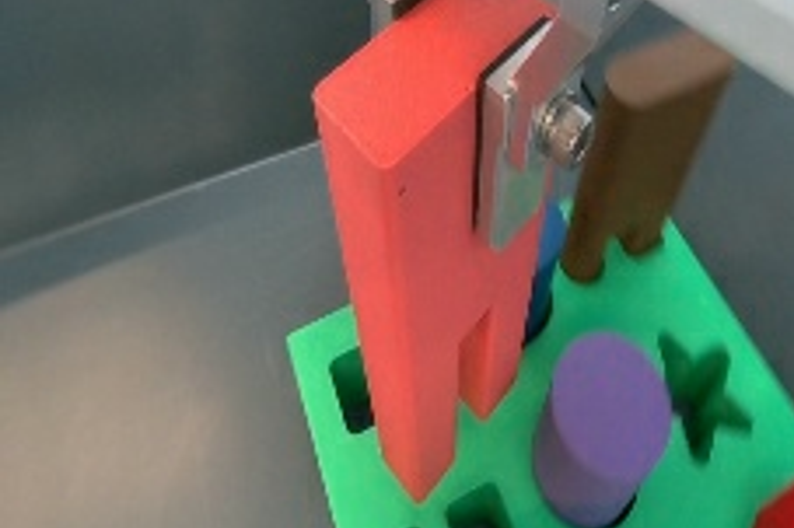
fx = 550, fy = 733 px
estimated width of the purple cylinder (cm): 5
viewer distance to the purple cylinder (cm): 22
